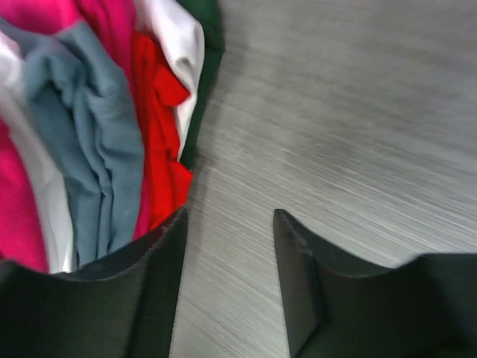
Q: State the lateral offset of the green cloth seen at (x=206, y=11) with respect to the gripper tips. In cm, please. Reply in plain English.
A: For the fingers to line up with the green cloth, the hand should shift 1.5 centimeters left.
